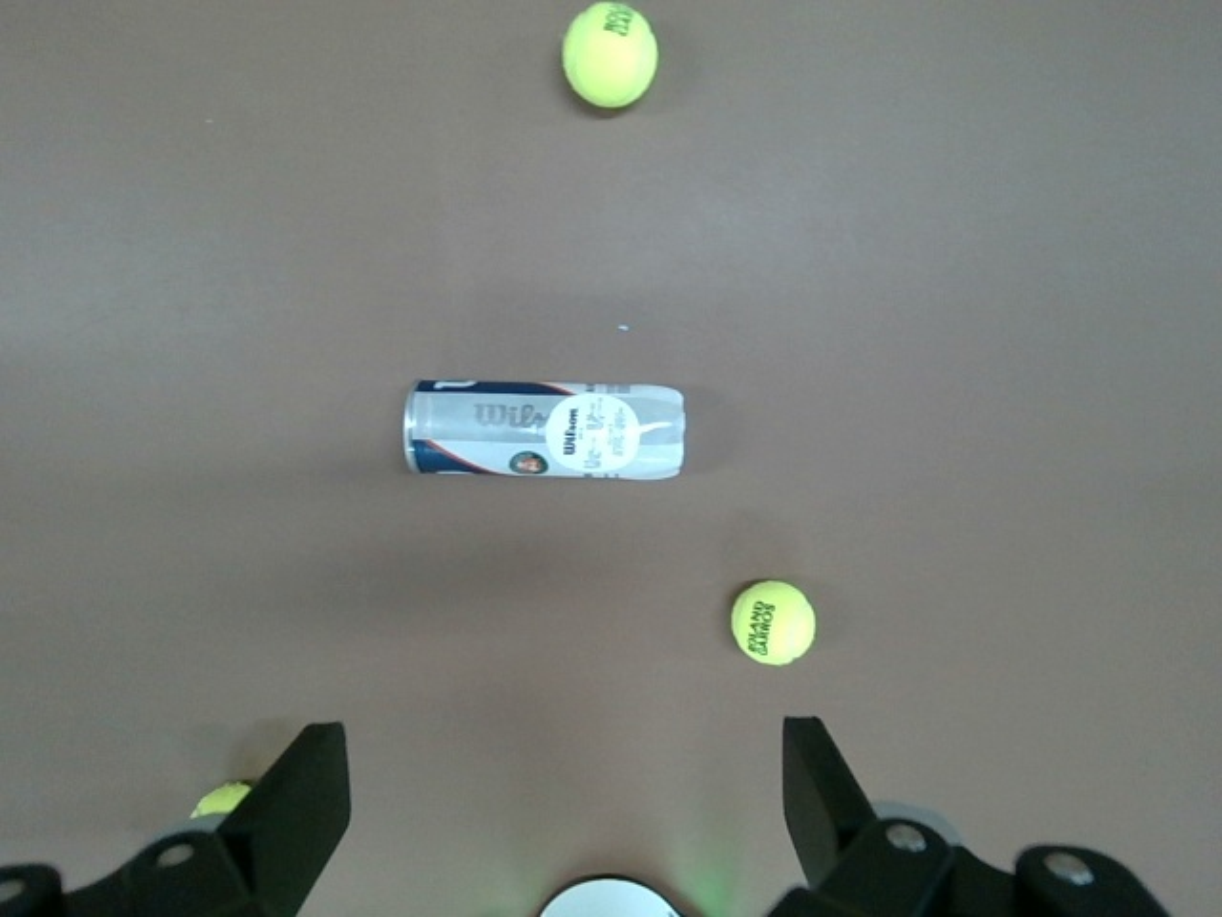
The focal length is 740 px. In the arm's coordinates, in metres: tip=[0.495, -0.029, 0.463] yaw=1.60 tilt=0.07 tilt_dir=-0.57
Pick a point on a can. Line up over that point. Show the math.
Can: pixel (464, 425)
Spot straight below the gripper: (617, 447)
Offset right in the picture ≈ -0.115 m
Offset up in the picture ≈ 0.018 m
Picture right, in the arm's axes = (cos(yaw), sin(yaw)) = (cos(1.60), sin(1.60)) = (-0.029, 1.000)
Picture up, in the arm's axes = (-sin(yaw), cos(yaw)) = (-1.000, -0.029)
Move = offset right · picture right + offset up · picture up = -0.115 · (-0.029, 1.000) + 0.018 · (-1.000, -0.029) = (-0.015, -0.116) m
New position = tip + move = (0.495, -0.029) + (-0.015, -0.116) = (0.480, -0.145) m
Distance to move = √((-0.015)² + (-0.116)²) = 0.117 m
Lined up to begin with (within 0.02 m)? 0.117 ≥ 0.02, so no
